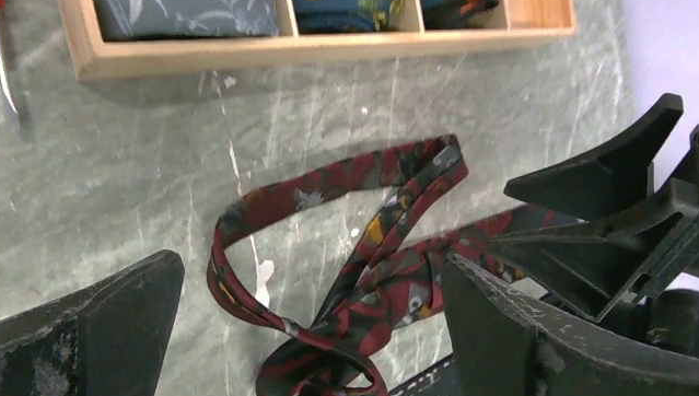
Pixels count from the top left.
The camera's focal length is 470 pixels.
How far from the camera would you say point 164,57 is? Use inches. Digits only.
9.4
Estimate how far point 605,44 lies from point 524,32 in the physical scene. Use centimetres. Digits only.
26.9
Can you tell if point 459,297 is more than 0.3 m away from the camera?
no
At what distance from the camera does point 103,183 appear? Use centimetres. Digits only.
25.5
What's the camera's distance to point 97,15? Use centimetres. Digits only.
21.6
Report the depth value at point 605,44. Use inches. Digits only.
24.3
